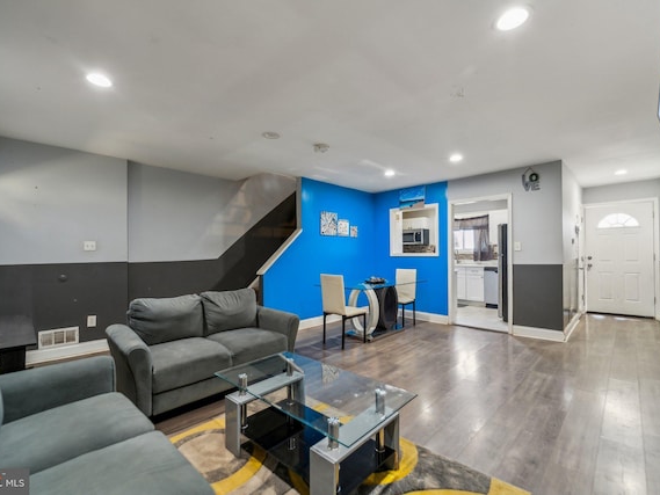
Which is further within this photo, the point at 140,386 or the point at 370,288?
the point at 370,288

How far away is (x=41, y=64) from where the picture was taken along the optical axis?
201cm

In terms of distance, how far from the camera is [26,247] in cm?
342

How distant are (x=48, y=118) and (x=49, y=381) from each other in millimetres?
2512

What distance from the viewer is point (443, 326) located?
17.5ft

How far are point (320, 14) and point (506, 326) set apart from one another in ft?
17.0

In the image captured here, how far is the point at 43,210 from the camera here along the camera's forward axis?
3.51 meters

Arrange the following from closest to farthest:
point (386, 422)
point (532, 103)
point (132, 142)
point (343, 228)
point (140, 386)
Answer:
point (386, 422) → point (140, 386) → point (532, 103) → point (132, 142) → point (343, 228)

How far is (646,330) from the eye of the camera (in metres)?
4.90

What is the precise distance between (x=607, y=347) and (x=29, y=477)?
553 cm

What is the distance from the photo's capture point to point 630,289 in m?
5.90

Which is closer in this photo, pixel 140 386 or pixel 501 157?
pixel 140 386

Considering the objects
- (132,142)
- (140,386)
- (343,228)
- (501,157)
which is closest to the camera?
(140,386)

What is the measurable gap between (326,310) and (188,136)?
2762mm

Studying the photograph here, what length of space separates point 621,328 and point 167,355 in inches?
252

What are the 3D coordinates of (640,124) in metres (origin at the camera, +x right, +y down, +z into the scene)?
(3.02, -1.20, 3.19)

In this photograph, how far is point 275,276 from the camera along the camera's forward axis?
4799mm

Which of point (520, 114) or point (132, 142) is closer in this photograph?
point (520, 114)

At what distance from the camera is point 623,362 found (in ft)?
11.7

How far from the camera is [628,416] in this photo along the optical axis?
2415mm

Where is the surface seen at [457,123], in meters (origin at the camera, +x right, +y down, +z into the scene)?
(1.22, -1.19, 3.08)

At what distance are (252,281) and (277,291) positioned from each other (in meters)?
1.15

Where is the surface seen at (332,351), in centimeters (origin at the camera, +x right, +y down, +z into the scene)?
(2, 129, 390)
